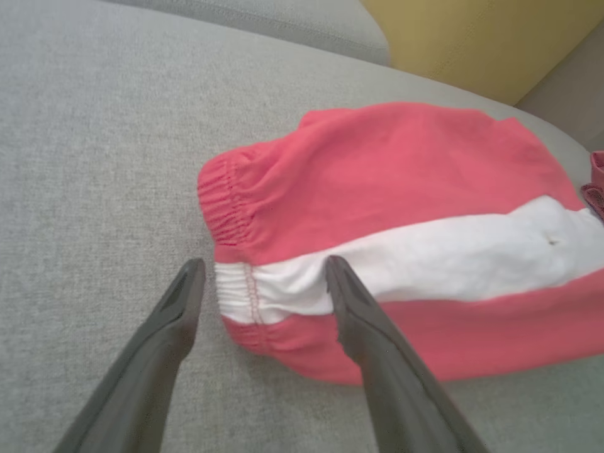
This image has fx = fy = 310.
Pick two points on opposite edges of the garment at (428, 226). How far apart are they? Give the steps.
Physical size ≈ 12.4 cm
Edges: (415, 103), (446, 379)
Size in the image = √((446 − 415)² + (379 − 103)²) = 278 px
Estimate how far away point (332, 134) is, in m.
0.116
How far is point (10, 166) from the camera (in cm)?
13.4
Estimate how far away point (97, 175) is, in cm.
14.5
